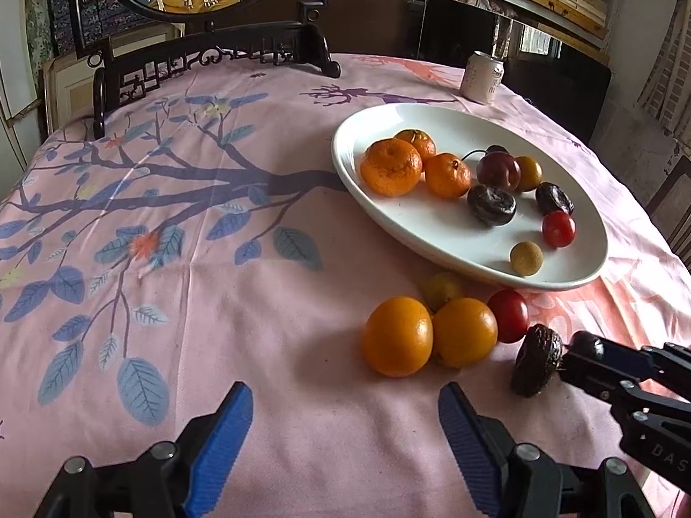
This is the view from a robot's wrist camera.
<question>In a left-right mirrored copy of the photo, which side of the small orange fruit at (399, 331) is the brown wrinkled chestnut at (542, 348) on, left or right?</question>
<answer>left</answer>
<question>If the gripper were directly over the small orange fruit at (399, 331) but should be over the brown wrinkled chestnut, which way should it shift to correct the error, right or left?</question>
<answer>right</answer>
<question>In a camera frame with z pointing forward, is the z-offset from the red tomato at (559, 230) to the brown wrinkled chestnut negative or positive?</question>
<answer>negative</answer>
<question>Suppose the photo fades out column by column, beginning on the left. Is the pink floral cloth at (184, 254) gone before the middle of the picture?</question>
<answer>yes</answer>
